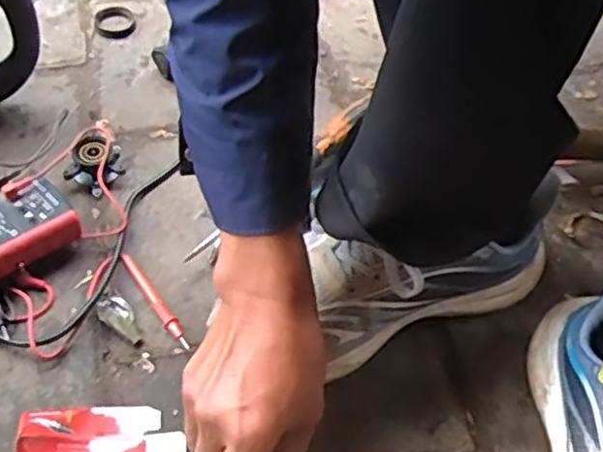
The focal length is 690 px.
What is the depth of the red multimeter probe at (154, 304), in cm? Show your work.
Edges: (123, 252), (189, 350)
Physical span ~ 9.2 cm
Span in the image = sqrt((189 - 123)**2 + (350 - 252)**2) = 118 px
Distance from the camera = focal length * physical span / span in the image = 690 * 9.2 / 118 = 53.8 cm
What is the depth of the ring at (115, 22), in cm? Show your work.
Edges: (93, 22), (136, 22)
Physical span ~ 4.8 cm
Span in the image = 136 - 93 = 43 px
Distance from the camera = focal length * physical span / span in the image = 690 * 4.8 / 43 = 77.0 cm
